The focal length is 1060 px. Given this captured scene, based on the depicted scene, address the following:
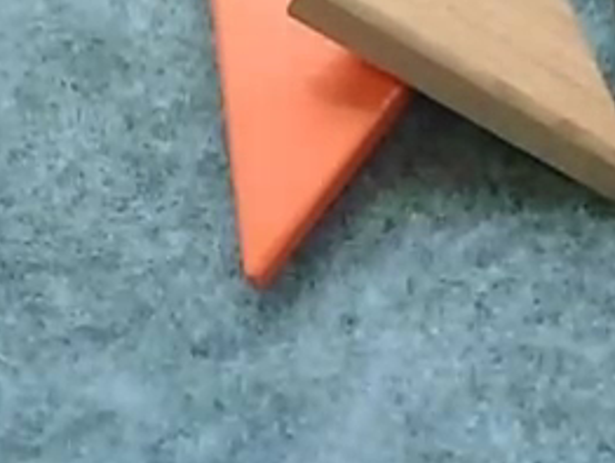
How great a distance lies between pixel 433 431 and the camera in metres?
0.130

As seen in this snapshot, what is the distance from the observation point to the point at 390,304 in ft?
0.441

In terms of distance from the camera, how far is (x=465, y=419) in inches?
5.10

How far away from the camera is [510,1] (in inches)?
5.01

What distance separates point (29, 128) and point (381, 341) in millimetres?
55

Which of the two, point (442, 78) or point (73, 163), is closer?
point (442, 78)

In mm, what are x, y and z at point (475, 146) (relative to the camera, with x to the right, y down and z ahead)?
(22, -11, 137)

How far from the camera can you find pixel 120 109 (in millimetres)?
146

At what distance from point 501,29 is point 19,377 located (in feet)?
0.247

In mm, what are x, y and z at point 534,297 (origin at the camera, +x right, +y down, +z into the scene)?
(28, 8, 131)

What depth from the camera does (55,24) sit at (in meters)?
0.150

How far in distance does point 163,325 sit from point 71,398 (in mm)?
15

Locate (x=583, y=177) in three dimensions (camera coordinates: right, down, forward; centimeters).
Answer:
(3.4, -0.7, 13.0)

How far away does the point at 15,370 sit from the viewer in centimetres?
14.1

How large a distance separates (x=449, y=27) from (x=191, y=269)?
0.045 metres

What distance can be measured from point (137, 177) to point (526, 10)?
0.179 feet

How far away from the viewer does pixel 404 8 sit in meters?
0.121

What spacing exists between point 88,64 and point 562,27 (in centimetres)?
6.3

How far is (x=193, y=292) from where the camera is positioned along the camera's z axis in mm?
139
